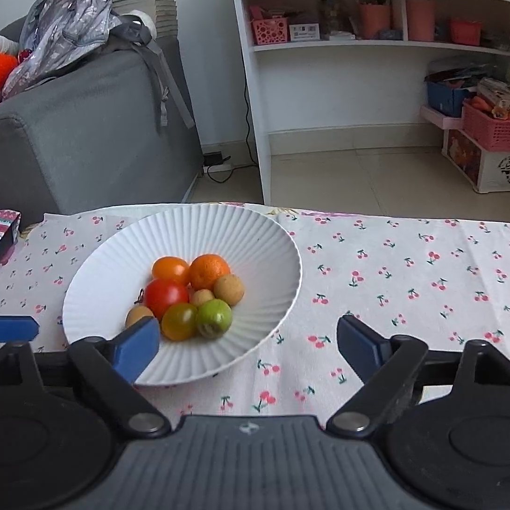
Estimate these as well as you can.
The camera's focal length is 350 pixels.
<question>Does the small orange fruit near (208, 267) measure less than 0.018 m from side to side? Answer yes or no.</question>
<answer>no</answer>
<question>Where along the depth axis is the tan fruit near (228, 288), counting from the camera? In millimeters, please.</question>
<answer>~271 mm</answer>
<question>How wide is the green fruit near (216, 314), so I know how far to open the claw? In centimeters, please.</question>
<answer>~2.5 cm</answer>
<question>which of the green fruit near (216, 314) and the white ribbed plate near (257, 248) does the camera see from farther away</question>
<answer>the white ribbed plate</answer>
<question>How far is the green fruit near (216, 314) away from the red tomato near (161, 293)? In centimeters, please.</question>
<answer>~6.0 cm</answer>
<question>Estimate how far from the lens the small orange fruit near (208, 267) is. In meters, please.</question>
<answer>~0.292 m</answer>
